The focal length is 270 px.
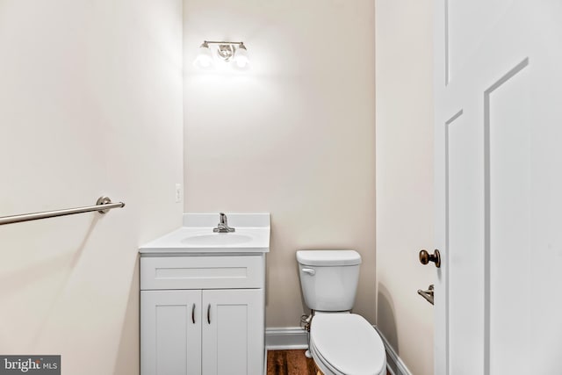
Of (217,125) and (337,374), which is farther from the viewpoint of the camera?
(217,125)

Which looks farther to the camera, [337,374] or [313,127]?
[313,127]

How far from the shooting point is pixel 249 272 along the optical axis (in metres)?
1.29

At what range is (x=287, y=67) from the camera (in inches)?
75.2

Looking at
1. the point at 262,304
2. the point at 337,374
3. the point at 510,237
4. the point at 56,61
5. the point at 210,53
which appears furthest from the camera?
the point at 210,53

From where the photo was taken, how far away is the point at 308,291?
1.72 meters

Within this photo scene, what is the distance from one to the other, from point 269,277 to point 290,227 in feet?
1.21

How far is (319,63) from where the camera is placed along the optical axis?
192 centimetres

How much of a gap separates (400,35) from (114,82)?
1467 mm

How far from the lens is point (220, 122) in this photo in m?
1.91

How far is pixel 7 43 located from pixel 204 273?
1.02 m

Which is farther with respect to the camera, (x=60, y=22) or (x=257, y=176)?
(x=257, y=176)

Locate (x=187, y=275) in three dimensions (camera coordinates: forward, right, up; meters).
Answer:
(1.28, -0.44, -0.41)

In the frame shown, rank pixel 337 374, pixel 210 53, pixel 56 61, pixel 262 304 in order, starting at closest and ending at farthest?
pixel 56 61 < pixel 337 374 < pixel 262 304 < pixel 210 53

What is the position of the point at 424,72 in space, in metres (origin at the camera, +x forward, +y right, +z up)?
(1.28, 0.67, 0.54)

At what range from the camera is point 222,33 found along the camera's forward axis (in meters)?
1.89

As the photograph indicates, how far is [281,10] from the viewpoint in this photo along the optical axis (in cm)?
191

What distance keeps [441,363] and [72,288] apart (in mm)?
1086

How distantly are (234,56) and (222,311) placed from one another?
1.60 metres

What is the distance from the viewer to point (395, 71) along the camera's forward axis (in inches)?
63.0

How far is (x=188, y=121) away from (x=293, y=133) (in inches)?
29.1

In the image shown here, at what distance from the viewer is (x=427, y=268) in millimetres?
1252

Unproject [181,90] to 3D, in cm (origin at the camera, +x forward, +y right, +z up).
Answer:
(186, -68, 67)
